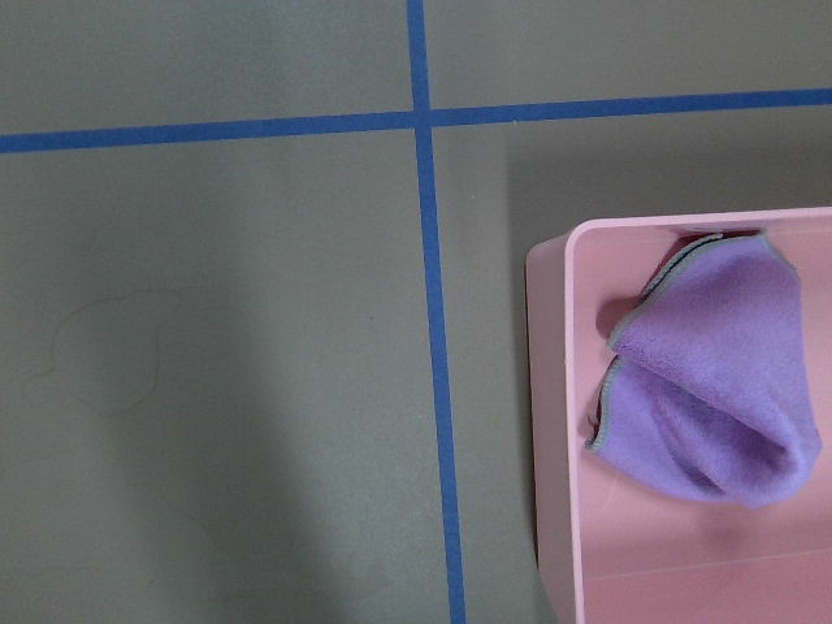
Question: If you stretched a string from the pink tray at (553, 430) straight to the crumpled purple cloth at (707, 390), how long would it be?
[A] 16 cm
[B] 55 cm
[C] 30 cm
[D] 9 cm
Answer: D

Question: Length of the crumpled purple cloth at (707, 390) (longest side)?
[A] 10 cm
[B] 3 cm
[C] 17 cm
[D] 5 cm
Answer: C

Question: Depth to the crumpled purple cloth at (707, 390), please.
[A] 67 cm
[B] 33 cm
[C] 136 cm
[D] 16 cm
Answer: B

